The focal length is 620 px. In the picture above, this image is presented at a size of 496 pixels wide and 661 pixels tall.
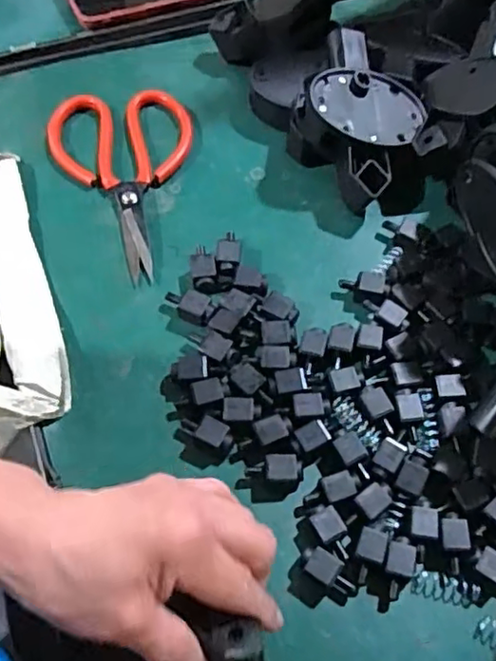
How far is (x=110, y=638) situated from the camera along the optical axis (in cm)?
25.6

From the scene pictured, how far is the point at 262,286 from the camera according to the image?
0.450 metres

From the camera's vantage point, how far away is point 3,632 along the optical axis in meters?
0.413

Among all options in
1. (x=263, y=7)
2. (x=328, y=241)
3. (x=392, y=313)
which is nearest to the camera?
(x=392, y=313)

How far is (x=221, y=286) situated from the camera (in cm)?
45.6

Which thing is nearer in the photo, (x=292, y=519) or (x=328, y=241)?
(x=292, y=519)

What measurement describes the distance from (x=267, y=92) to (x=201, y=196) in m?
0.104

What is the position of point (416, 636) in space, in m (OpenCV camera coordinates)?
(0.099, 0.180, 0.346)

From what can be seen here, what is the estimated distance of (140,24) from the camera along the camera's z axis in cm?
59.3

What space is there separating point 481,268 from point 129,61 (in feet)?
1.195

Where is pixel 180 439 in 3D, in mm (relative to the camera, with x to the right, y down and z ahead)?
(-45, 74, 416)

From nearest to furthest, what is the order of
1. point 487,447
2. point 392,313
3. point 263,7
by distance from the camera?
point 487,447
point 392,313
point 263,7

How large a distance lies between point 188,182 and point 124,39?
0.171 metres

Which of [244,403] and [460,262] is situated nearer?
[244,403]

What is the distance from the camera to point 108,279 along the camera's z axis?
47.2 cm

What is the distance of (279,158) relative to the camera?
52.6 cm

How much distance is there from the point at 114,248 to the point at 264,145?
6.22 inches

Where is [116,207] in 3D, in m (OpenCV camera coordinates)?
(-0.101, -0.095, 0.499)

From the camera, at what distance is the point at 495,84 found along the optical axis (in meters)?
0.451

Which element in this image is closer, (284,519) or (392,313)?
(284,519)

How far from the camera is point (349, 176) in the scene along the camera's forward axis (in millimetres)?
466

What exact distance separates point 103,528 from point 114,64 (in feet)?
1.480

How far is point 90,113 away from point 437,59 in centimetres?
29.1
